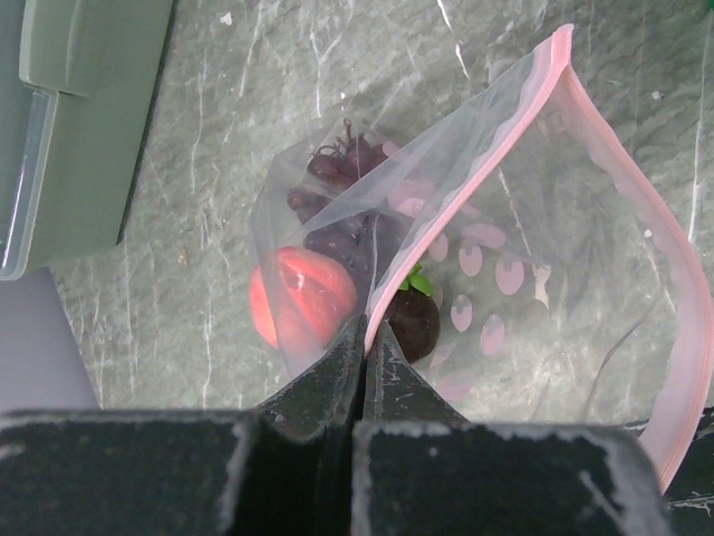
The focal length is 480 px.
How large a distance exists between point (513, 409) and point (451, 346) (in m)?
0.07

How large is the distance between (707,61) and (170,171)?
18.06 inches

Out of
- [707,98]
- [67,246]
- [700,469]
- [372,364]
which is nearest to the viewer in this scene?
[372,364]

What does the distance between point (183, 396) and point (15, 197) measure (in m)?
0.24

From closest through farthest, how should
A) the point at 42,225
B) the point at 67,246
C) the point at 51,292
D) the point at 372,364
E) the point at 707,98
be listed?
the point at 372,364 → the point at 707,98 → the point at 42,225 → the point at 67,246 → the point at 51,292

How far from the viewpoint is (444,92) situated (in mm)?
375

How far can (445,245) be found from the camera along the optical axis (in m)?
0.39

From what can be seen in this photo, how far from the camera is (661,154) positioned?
321 mm

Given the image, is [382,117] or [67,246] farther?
[67,246]

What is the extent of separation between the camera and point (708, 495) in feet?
1.08

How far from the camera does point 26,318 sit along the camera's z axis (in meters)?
0.55

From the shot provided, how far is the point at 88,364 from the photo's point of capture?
56.7cm

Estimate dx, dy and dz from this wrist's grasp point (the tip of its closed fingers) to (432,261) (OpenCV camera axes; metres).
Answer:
(0.058, -0.023, 0.245)

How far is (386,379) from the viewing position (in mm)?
95

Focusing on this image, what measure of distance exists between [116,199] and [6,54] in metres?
0.16

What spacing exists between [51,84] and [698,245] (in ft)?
1.58

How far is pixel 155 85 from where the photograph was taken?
18.96 inches

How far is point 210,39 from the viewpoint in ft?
1.48

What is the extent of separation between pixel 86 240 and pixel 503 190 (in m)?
0.39

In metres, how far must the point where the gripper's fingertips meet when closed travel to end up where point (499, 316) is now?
0.26

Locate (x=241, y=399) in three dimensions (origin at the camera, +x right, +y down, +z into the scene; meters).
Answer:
(-0.114, 0.131, 0.488)

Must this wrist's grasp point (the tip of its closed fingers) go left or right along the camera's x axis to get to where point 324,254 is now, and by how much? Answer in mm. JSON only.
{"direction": "left", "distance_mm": 26}

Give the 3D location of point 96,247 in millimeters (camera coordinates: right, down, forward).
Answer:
(-257, -20, 495)

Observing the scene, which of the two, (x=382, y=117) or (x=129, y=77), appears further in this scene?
(x=129, y=77)

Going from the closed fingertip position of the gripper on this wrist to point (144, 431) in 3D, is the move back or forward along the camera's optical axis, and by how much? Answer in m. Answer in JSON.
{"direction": "back", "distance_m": 0.115}

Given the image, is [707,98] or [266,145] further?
[266,145]

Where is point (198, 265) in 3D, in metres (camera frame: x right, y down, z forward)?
(-0.156, -0.003, 0.489)
